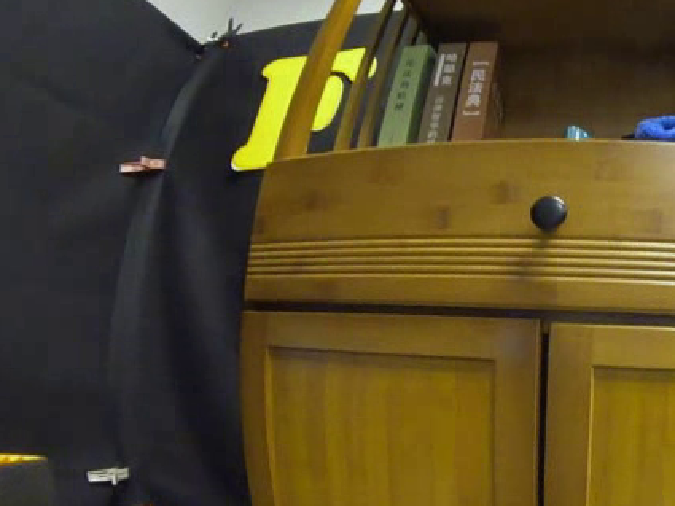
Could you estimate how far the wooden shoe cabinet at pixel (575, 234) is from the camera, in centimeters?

33.2 cm

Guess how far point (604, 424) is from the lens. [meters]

0.286 m

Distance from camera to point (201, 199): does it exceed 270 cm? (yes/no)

No

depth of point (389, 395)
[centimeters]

37.8 cm

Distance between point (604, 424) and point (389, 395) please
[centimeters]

16.5 cm

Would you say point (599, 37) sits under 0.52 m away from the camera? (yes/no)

No

